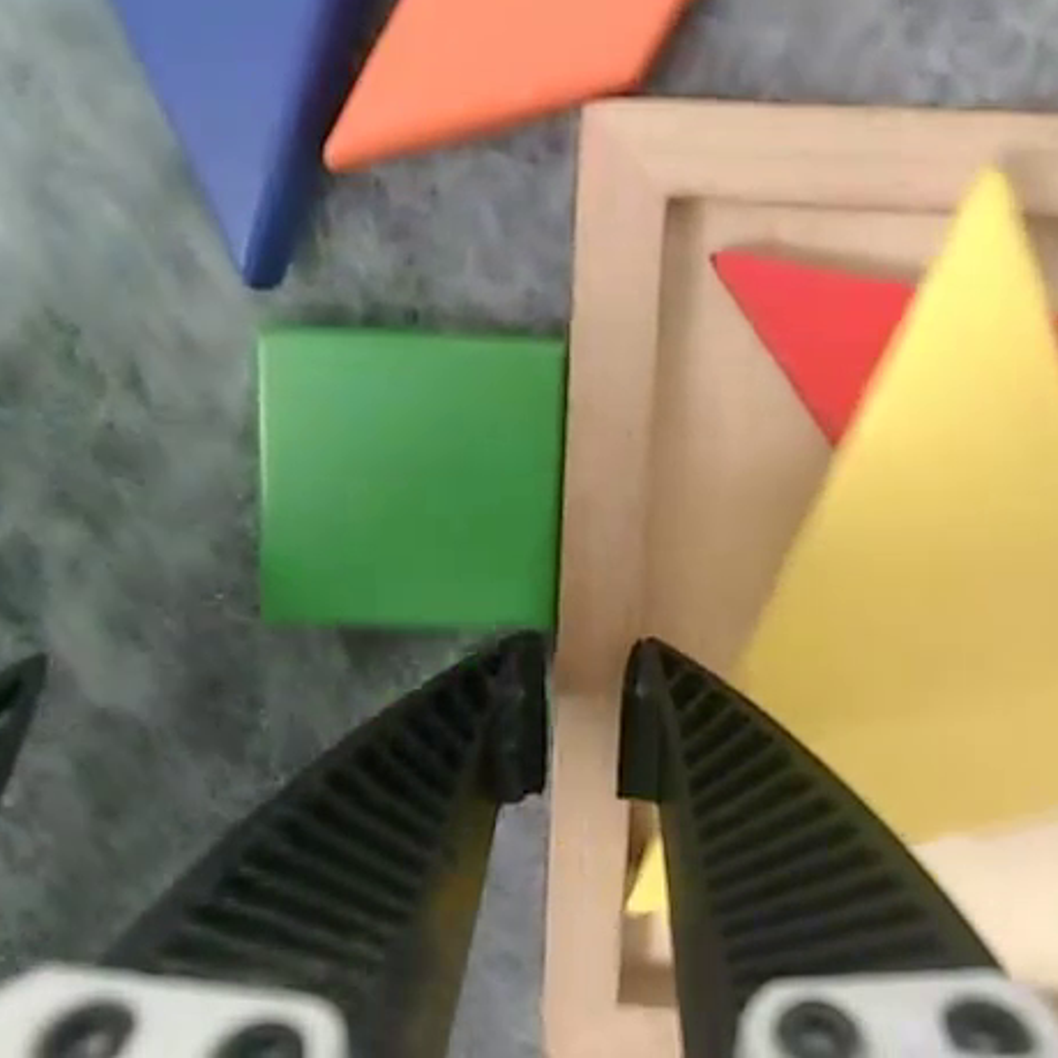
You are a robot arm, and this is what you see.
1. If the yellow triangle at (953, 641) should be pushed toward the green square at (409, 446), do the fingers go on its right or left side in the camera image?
Right
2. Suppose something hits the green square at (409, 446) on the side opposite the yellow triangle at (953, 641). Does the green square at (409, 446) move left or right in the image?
Right
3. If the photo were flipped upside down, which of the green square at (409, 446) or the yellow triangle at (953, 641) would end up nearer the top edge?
The yellow triangle
